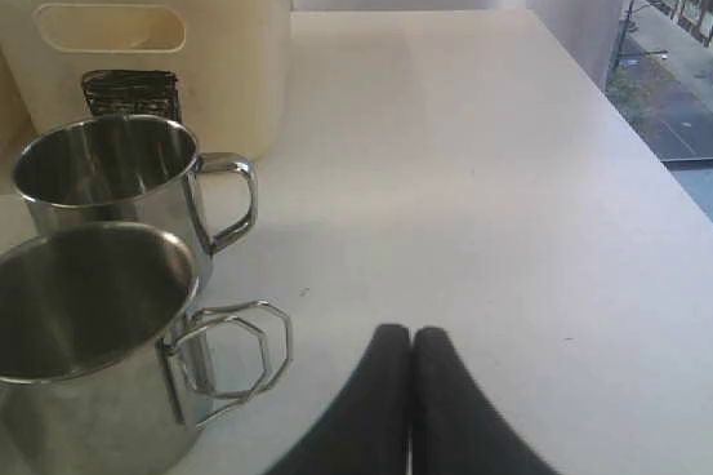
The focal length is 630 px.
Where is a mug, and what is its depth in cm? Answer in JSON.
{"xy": [110, 402], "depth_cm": 22.0}
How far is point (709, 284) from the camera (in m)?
0.35
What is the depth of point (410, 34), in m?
0.64
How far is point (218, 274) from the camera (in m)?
0.35
